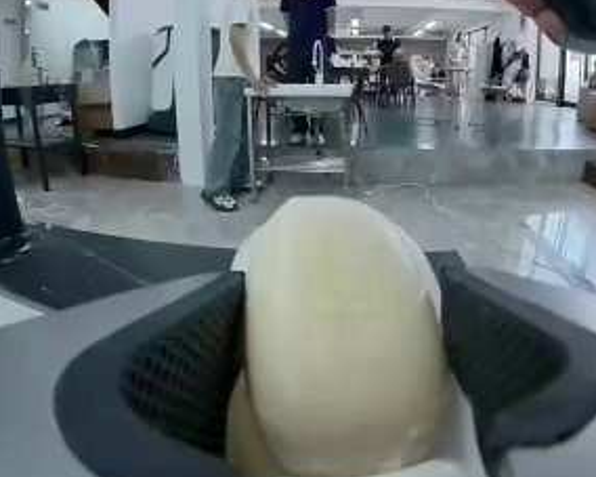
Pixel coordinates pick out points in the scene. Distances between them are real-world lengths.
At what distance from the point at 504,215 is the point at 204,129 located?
7.360 feet

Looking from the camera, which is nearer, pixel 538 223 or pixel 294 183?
pixel 538 223

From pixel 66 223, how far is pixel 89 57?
98.86 inches

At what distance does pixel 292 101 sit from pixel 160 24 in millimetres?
1951

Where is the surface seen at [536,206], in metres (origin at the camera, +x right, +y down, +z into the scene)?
(1.642, -0.108, 1.888)

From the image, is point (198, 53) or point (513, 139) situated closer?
point (198, 53)

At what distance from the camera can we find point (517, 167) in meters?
2.159

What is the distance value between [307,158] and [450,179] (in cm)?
115.0

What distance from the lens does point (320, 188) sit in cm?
237.6

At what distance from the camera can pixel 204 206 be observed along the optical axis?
2.204 meters

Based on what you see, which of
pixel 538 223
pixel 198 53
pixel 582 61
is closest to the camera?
pixel 538 223

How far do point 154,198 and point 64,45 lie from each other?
390.7cm

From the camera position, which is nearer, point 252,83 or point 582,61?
point 252,83

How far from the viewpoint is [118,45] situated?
232.1 centimetres

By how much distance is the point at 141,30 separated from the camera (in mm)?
2442

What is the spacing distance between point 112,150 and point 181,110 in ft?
2.746

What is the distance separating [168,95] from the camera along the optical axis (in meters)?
2.658

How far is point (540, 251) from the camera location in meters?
1.463

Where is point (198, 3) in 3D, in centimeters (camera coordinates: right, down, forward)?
(-80.5, -164.8, 185.6)

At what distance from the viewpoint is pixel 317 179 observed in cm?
256.7

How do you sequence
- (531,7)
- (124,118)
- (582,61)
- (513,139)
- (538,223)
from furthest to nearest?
(582,61) → (124,118) → (513,139) → (538,223) → (531,7)

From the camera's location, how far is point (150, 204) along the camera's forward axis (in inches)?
87.20

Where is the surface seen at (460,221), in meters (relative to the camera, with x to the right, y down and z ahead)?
(0.987, -0.056, 1.831)
